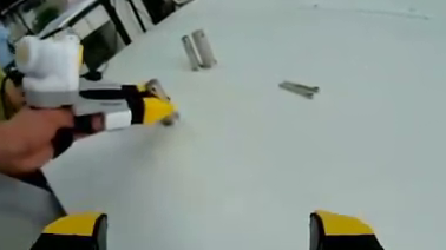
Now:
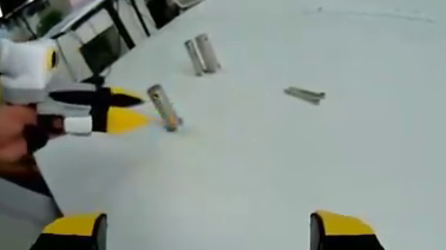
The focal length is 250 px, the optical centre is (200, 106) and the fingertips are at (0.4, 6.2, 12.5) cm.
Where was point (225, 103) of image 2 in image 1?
[221, 97]
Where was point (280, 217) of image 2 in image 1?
[278, 216]
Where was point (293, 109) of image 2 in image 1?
[288, 104]
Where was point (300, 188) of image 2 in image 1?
[295, 185]
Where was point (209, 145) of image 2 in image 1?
[206, 141]
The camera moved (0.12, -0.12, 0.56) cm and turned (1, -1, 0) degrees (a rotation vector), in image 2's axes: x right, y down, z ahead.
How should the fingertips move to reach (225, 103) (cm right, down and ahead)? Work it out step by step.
Same point in image 1: (221, 97)
Lens distortion: small
Corrected for the turn = (221, 97) rotated by (-1, 1, 0) degrees = (225, 101)
Parallax in y = 101 - 103 = -2 px, too small to triangulate
Depth: about 33.7 cm
Right of the camera = (x - centre x) * depth / focal length = (225 - 200) * 33.7 / 250 = 3.4 cm
Down from the camera = (y - centre y) * depth / focal length = (103 - 106) * 33.7 / 250 = -0.4 cm
From the fingertips = (right, down, depth) - fingertips = (3.4, -0.4, 33.7) - (0.4, 6.2, 12.5) = (3.0, -6.6, 21.2) cm
Is that point where the fingertips would close? no
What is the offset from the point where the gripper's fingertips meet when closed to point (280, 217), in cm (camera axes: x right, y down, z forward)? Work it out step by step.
Same point in image 1: (278, 216)
Lens distortion: too large to triangulate
Depth: about 18.5 cm
Right of the camera: about 6.6 cm
Down from the camera: about 9.2 cm
From the fingertips = (right, down, depth) - fingertips = (6.6, 9.2, 18.5) - (0.4, 6.2, 12.5) = (6.2, 3.0, 6.0) cm
Is that point where the fingertips would close? no
